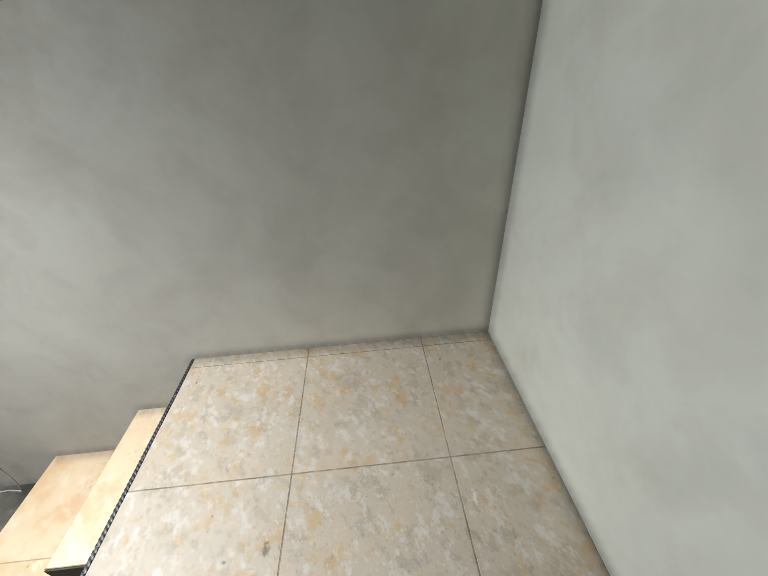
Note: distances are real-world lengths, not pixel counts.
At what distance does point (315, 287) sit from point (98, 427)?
1.120 metres

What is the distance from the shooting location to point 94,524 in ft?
3.279

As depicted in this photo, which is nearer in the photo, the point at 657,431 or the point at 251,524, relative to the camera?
the point at 657,431

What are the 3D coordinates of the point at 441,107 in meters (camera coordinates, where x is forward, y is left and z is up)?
(0.817, -0.137, 0.432)

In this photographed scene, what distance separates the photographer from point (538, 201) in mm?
808

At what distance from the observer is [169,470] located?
875 millimetres

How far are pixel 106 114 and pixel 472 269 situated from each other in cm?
101.6

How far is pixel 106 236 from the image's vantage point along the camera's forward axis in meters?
0.927

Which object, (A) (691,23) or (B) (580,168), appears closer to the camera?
(A) (691,23)

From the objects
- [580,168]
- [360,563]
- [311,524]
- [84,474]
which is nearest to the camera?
[580,168]

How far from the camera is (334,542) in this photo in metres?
0.728

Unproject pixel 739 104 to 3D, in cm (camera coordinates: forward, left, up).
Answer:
(36.9, -38.3, 19.8)

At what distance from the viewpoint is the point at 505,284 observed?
104.8 centimetres

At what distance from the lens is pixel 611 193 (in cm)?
56.9

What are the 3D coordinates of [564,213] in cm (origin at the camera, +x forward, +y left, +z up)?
(70.7, -37.4, 15.4)

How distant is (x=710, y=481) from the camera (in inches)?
17.30

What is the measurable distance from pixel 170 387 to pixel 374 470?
0.884 m

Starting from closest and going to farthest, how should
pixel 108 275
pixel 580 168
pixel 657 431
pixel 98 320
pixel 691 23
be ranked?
pixel 691 23, pixel 657 431, pixel 580 168, pixel 108 275, pixel 98 320

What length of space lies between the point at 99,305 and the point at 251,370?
49.3 centimetres

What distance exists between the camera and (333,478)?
0.838 meters

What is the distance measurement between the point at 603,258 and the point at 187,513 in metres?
1.035

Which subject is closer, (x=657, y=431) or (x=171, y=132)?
(x=657, y=431)

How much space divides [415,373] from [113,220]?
0.954 m
